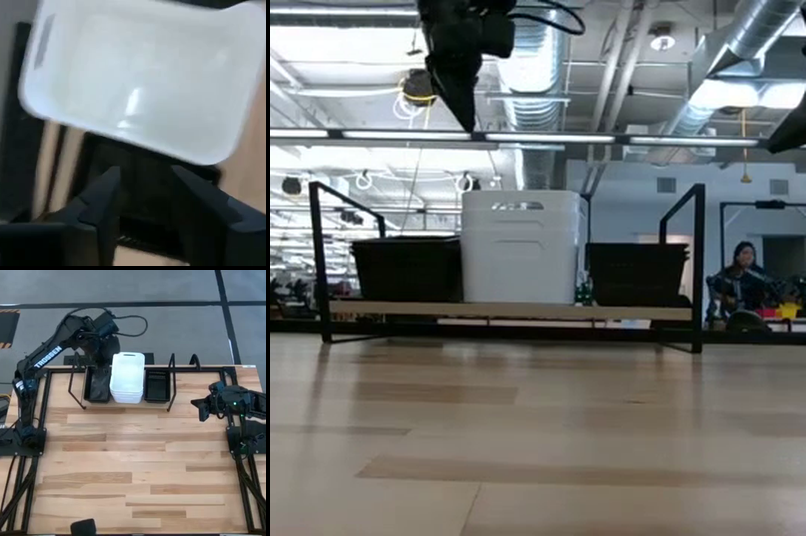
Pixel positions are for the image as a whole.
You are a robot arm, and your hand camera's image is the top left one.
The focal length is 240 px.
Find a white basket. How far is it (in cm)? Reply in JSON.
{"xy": [149, 74], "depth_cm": 23.8}
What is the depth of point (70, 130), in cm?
37.4
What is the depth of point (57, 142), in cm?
38.1
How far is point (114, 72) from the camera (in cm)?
24.4
